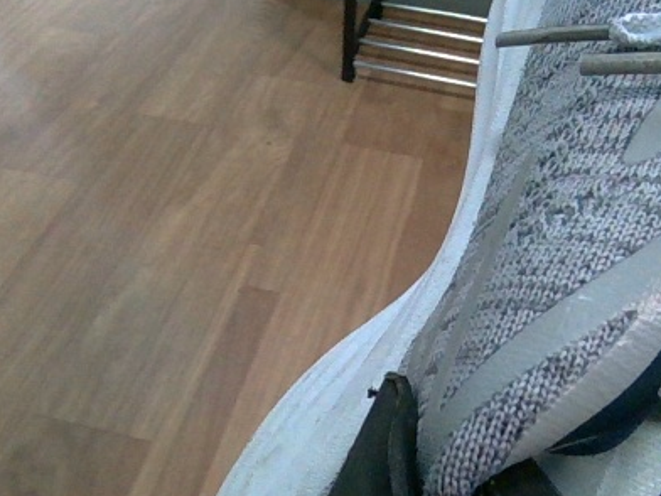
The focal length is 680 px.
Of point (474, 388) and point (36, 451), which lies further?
point (36, 451)

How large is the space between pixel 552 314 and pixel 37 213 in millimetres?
822

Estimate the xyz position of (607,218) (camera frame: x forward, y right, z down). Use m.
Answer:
(0.075, 0.031, -0.003)

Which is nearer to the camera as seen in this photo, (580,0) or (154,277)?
(580,0)

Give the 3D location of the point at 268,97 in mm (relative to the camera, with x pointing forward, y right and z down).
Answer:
(965, -87, -215)

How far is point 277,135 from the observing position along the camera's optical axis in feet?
2.974

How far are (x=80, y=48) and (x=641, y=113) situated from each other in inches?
42.53

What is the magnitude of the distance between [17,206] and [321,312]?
392mm

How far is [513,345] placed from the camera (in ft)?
0.233

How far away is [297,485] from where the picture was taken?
11.3cm

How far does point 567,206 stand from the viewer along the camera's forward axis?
0.261ft

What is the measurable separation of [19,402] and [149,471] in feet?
0.485

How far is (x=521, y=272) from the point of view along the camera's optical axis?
77 millimetres

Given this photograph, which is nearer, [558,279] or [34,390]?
[558,279]

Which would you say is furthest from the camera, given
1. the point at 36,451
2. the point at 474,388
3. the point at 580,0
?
the point at 36,451

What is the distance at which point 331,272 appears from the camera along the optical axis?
2.447ft

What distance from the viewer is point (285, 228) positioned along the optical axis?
31.21 inches

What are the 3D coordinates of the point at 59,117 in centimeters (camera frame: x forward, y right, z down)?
(92.2, -36.4, -17.6)

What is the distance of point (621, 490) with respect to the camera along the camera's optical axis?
9.4cm

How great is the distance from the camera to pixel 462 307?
0.083m

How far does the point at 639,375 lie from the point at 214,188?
795mm

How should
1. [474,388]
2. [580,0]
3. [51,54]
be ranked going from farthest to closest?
[51,54] > [580,0] > [474,388]
